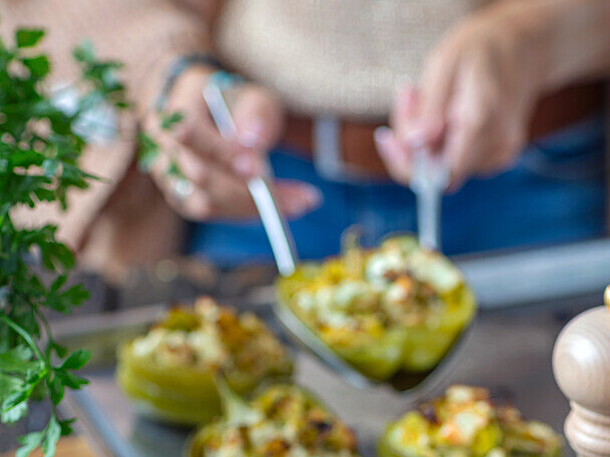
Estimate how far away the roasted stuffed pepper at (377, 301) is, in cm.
137.3
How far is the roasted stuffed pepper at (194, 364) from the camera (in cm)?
135.3
